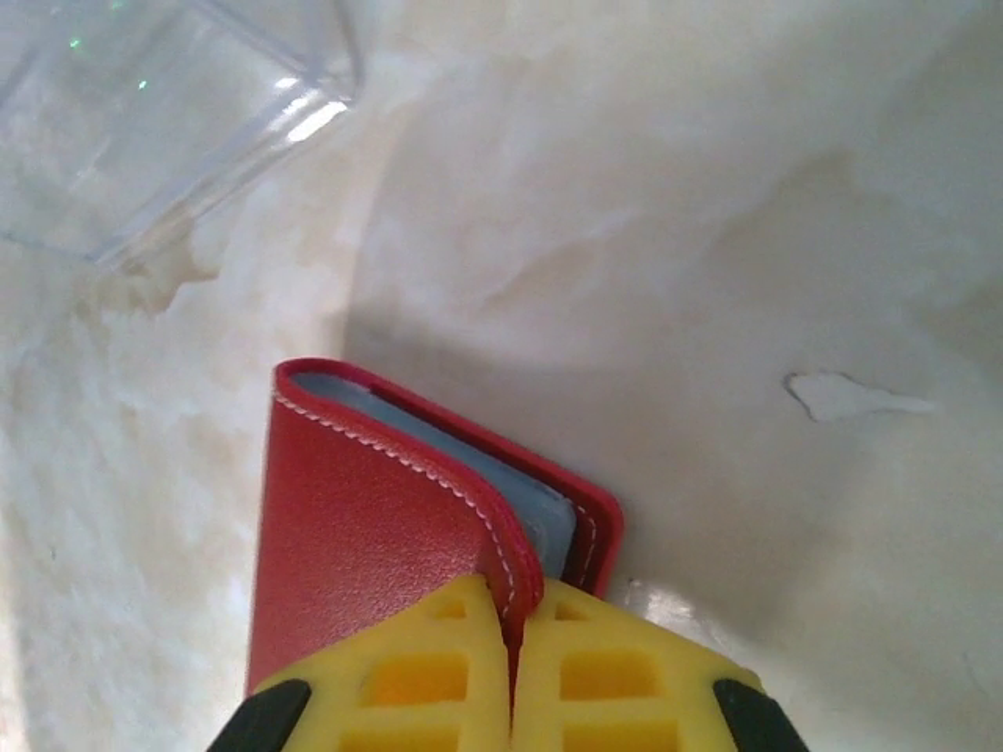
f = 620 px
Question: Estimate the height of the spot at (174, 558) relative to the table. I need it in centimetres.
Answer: 0.0 centimetres

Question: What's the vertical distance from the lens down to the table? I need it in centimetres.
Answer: 9.0 centimetres

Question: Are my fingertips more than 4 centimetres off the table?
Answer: nope

